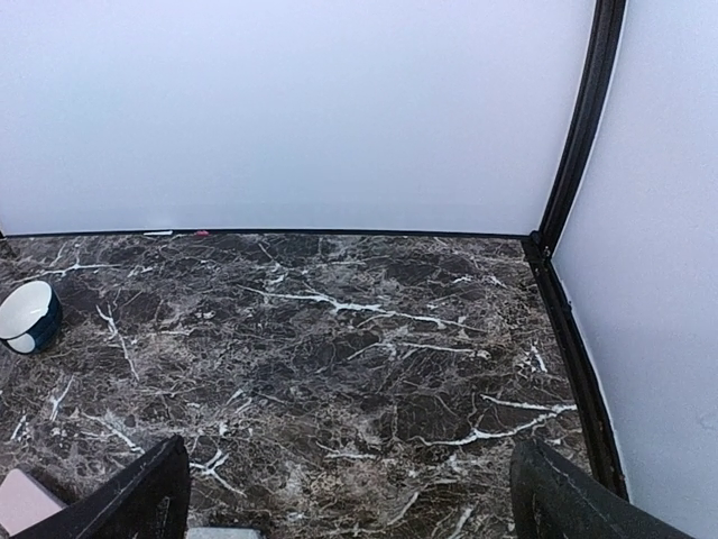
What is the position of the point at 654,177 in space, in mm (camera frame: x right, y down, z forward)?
(347, -105, 332)

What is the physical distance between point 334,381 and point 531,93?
452mm

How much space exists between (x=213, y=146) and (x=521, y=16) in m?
0.463

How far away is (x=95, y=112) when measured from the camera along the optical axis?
478 millimetres

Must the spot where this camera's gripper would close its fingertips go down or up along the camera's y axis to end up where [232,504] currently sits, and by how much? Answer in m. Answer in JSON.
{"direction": "down", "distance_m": 0.169}

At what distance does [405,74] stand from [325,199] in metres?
0.226

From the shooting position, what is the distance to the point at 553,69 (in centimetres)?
42.1

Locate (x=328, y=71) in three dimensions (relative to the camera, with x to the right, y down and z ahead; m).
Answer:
(-0.026, -0.255, 0.449)

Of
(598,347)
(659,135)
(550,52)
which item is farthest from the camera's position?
(598,347)

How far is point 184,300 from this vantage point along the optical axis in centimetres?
50.0

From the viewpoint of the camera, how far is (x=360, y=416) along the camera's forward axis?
37.9 centimetres

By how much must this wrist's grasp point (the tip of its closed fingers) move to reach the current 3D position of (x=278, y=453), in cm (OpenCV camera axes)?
(-7.0, 12.9, 25.6)

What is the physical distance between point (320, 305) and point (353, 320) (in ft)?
0.162

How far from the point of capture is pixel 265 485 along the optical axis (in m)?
0.323

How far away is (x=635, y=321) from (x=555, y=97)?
317mm

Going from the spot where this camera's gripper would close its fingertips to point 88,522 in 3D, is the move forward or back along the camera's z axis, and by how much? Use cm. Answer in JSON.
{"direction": "back", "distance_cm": 4.2}

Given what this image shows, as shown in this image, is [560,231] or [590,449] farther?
[560,231]

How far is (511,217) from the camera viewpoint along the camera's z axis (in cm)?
59.6

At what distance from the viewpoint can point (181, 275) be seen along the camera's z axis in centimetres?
53.6

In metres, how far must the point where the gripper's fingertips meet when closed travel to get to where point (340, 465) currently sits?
0.282

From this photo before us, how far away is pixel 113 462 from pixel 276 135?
465 millimetres

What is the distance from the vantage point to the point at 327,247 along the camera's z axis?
57.3cm

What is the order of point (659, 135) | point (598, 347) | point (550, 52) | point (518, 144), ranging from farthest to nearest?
point (518, 144), point (598, 347), point (550, 52), point (659, 135)

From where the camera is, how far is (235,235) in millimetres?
603

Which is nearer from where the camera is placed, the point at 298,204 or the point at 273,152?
the point at 273,152

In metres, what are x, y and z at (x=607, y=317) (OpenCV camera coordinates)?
(0.344, 0.062, 0.431)

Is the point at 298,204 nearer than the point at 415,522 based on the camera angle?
No
